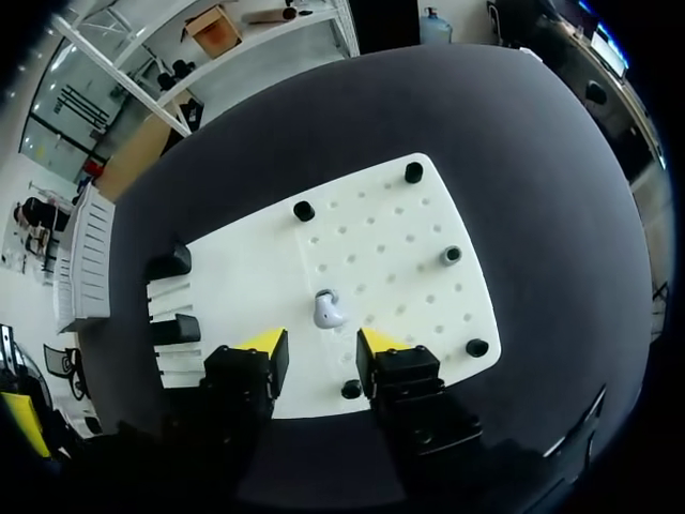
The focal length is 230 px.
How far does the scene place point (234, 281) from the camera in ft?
0.533

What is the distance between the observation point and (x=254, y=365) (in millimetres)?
71

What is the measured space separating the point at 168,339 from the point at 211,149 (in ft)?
0.681

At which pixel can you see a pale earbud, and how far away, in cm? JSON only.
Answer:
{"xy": [329, 308], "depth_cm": 11.0}

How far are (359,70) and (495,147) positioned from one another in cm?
17.2

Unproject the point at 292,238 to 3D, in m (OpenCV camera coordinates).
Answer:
(-0.026, -0.008, 0.159)

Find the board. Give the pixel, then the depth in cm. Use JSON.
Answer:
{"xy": [407, 269], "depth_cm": 13.5}

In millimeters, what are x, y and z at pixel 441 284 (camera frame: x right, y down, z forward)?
(70, 21, 128)

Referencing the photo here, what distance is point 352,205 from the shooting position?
0.507 feet

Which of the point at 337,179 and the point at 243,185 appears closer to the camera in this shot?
the point at 337,179

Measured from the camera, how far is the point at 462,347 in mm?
115

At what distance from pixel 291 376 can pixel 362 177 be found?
14.9cm

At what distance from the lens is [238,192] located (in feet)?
0.622

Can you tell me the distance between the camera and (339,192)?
0.159m

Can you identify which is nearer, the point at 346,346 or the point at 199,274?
the point at 346,346

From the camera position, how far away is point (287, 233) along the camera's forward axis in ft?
0.528

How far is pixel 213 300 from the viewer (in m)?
0.164

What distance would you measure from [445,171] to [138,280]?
34.5cm

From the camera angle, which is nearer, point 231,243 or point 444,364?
point 444,364
